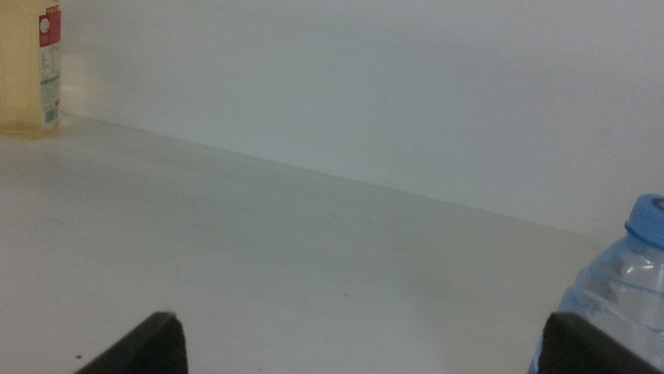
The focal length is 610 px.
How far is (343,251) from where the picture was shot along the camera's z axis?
52.0 centimetres

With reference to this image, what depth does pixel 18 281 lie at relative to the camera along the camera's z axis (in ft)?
1.319

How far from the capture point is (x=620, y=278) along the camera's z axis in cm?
27.4

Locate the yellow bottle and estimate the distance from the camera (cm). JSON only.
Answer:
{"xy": [18, 46], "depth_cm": 56.4}

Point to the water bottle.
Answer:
(625, 317)

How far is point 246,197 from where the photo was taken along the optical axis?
0.577 meters

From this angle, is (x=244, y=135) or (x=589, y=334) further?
(x=244, y=135)

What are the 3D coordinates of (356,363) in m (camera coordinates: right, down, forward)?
(0.016, 0.113, 0.389)

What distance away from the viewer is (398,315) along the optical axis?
449 mm

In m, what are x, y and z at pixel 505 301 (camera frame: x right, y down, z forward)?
(0.141, 0.093, 0.496)

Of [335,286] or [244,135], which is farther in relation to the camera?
[244,135]

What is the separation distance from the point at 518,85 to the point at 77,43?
0.459m

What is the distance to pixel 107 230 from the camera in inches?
18.87

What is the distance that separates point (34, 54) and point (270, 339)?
36.8 centimetres

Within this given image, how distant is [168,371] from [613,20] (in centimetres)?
56.1

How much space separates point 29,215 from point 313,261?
0.224 m

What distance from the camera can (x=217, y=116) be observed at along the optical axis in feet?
2.166

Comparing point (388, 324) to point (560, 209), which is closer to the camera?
point (388, 324)

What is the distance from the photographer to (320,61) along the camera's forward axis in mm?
615
